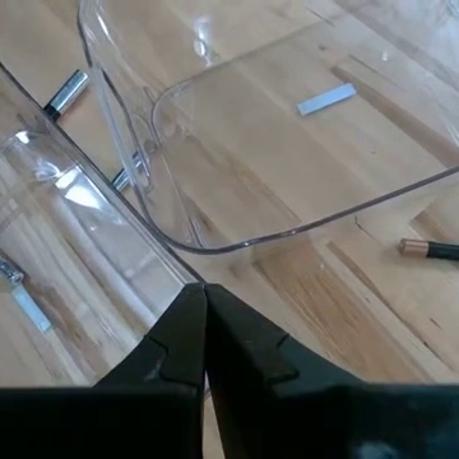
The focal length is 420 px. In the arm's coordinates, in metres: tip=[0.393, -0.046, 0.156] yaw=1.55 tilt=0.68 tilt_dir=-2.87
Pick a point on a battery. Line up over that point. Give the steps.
Battery: at (1, 260)
Spot straight below the gripper: (244, 331)
Offset right in the picture ~ -0.173 m
Offset up in the picture ~ 0.050 m
Picture right, in the arm's axes = (cos(yaw), sin(yaw)) = (cos(1.55), sin(1.55)) = (0.021, 1.000)
Picture up, in the arm's axes = (-sin(yaw), cos(yaw)) = (-1.000, 0.021)
Move = offset right * picture right + offset up * picture up = -0.173 * (0.021, 1.000) + 0.050 * (-1.000, 0.021) = (-0.054, -0.172) m
Goal = tip + move = (0.393, -0.046) + (-0.054, -0.172) = (0.339, -0.218) m
Length of the move = sqrt((-0.054)**2 + (-0.172)**2) = 0.180 m
Lined up before moving (within 0.02 m)? 0.180 >= 0.02, so no
